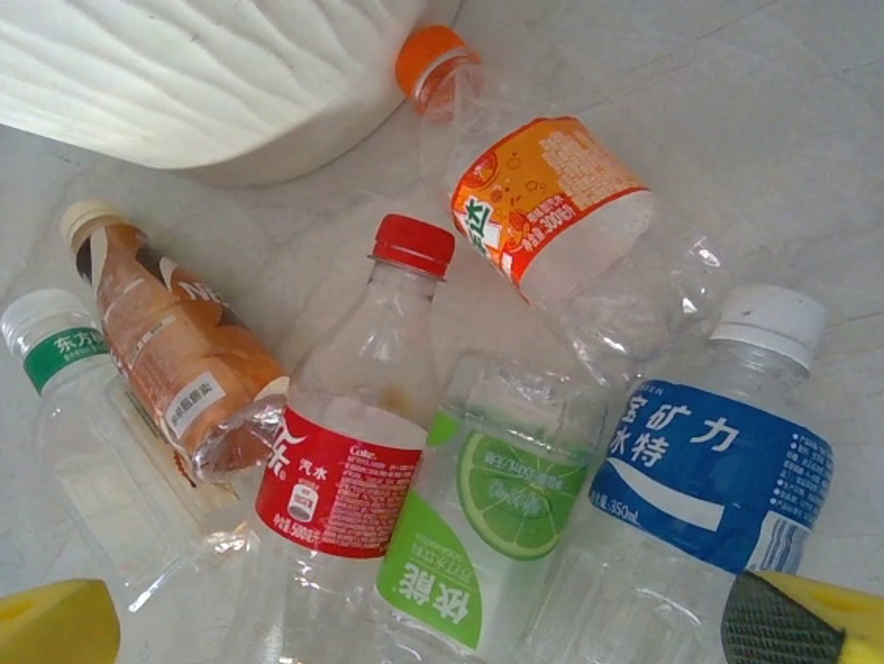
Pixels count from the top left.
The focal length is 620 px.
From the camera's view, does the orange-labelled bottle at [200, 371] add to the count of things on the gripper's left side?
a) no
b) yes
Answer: b
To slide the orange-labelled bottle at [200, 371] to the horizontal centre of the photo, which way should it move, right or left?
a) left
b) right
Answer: b
